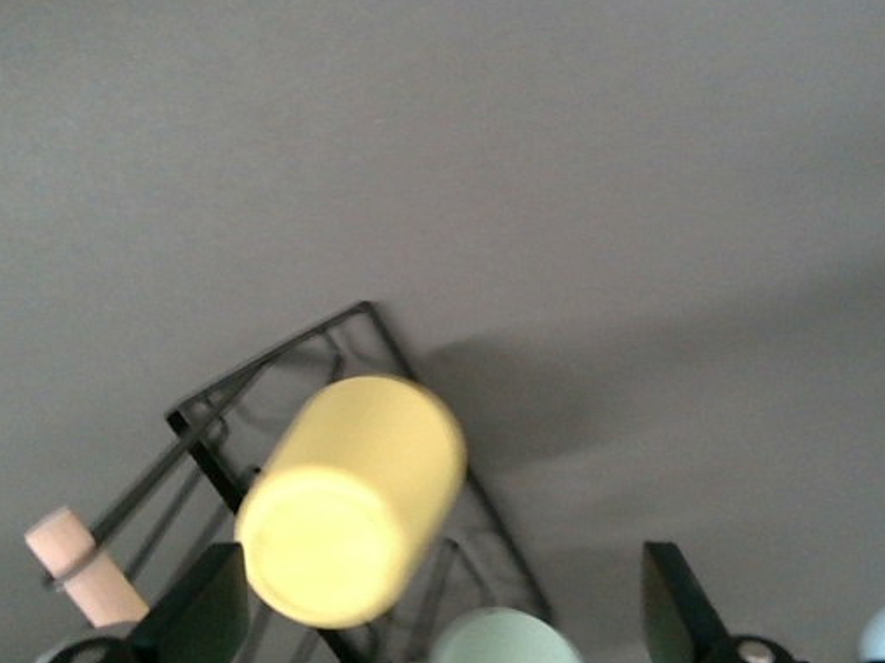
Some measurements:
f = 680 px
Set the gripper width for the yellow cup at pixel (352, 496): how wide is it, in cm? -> About 6.6 centimeters across.
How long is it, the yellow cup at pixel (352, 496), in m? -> Maybe 0.107 meters.
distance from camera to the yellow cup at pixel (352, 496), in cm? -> Its depth is about 21.8 centimeters.
